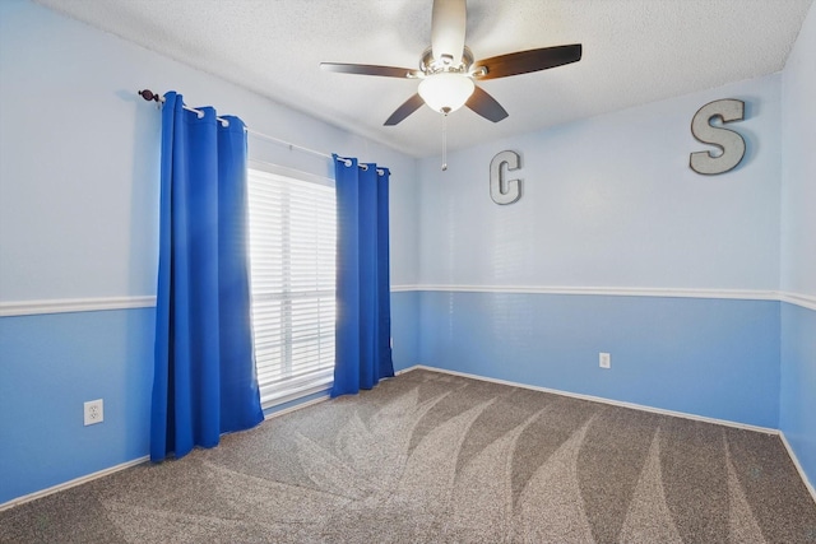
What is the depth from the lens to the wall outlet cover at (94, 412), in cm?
189.4
